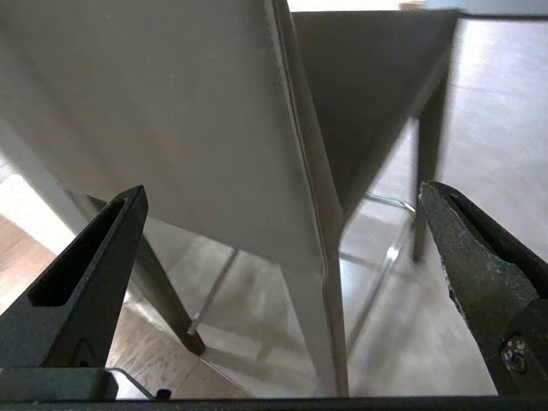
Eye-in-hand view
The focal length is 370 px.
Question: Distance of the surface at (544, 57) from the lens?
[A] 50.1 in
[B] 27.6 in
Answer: A

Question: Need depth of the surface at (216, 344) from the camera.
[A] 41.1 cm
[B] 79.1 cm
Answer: B

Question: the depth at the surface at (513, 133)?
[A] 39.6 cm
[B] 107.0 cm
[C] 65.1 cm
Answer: B

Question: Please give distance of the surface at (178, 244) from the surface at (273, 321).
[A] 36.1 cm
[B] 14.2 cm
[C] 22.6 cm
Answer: A

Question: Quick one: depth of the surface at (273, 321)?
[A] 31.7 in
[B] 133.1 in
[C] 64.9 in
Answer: A

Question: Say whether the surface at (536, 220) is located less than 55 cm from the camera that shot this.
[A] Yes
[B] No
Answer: B

